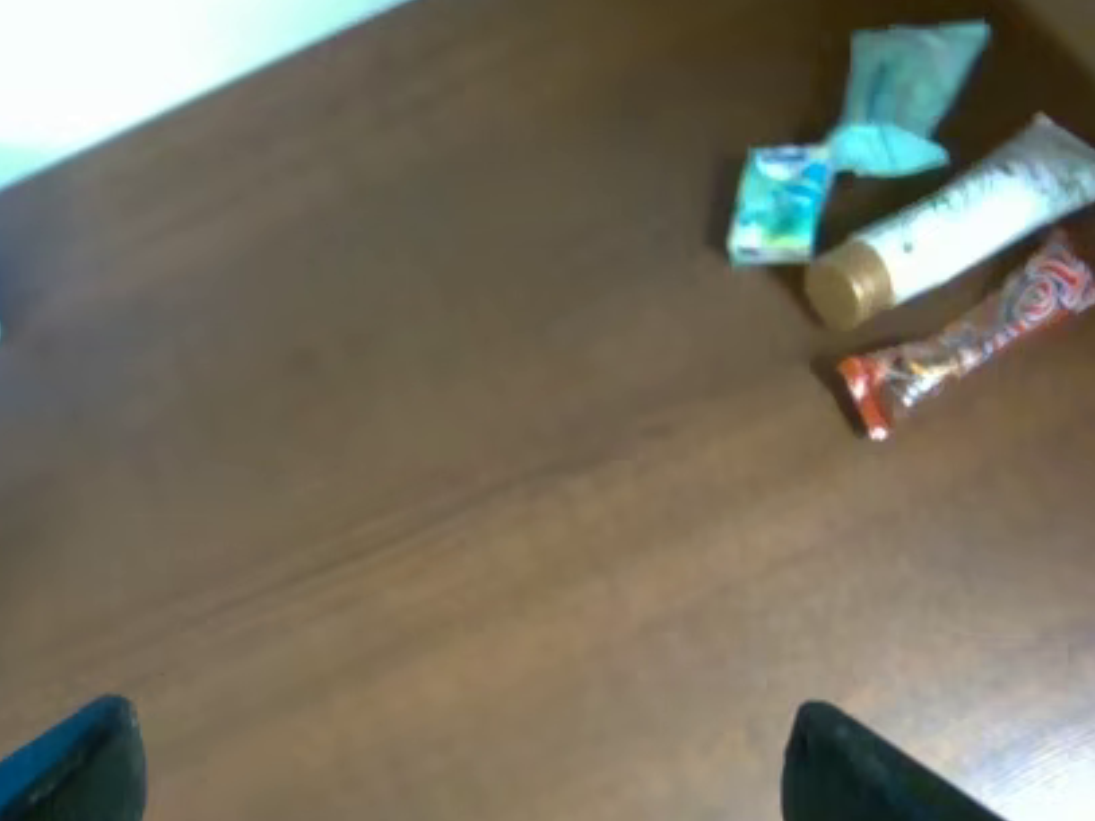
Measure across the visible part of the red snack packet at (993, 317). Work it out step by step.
Real size ≈ 16.0 cm
Edges: (857, 402), (1083, 262)
Apparent size = √((1083 − 857)² + (402 − 262)²) = 266 px
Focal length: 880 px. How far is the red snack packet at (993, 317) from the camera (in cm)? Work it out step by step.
Distance from the camera = focal length × real size / apparent size = 880 × 16.0 / 266 = 52.9 cm
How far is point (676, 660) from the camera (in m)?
0.497
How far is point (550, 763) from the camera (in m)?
0.486
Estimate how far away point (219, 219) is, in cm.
66.1
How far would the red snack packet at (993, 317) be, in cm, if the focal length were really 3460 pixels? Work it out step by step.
Distance from the camera = focal length × real size / apparent size = 3460 × 16.0 / 266 = 208.1 cm
